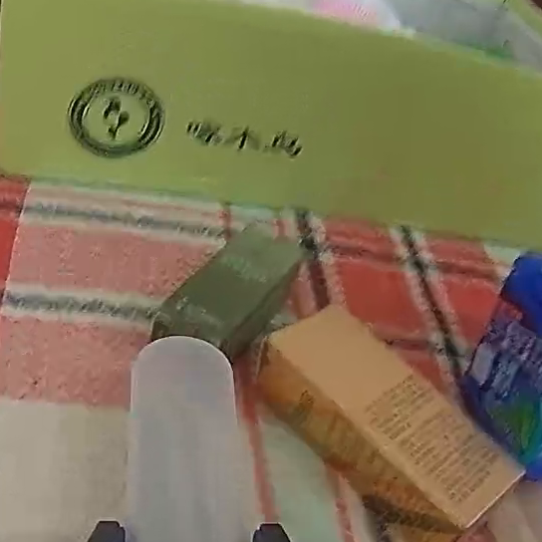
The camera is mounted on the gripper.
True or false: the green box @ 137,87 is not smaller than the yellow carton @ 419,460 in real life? true
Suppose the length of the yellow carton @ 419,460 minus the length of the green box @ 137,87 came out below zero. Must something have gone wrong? no
